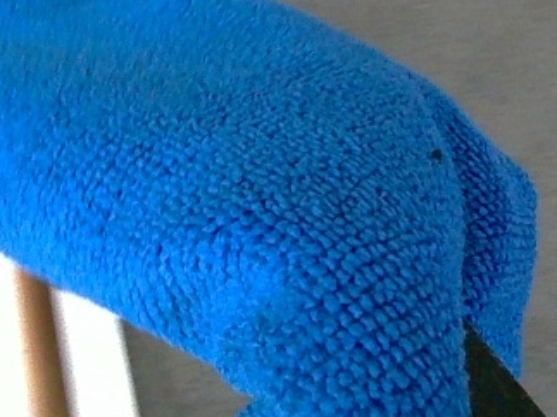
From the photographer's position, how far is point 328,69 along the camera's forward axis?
119 mm

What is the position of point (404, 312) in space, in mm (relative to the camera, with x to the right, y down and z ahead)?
(13, 11, 72)

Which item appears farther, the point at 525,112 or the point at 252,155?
the point at 525,112

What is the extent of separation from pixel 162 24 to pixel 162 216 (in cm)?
6.2

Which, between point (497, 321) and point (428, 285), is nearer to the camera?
point (428, 285)

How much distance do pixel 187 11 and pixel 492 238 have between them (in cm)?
7.8

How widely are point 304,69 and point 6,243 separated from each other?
0.055m

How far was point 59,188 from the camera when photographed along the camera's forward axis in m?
0.100

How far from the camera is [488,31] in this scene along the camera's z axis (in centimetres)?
52.6

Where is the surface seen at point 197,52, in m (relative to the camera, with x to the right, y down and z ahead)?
(-0.015, -0.029, 0.128)

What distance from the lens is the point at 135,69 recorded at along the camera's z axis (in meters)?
0.121

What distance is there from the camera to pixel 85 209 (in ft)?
0.316

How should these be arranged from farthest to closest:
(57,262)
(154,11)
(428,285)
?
(154,11), (57,262), (428,285)

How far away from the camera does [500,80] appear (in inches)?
19.76

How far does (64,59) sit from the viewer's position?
0.124 metres

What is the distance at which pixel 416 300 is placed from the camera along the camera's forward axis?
7.5cm

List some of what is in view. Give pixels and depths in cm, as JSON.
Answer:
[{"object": "blue towel", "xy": [192, 214], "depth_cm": 8.8}]
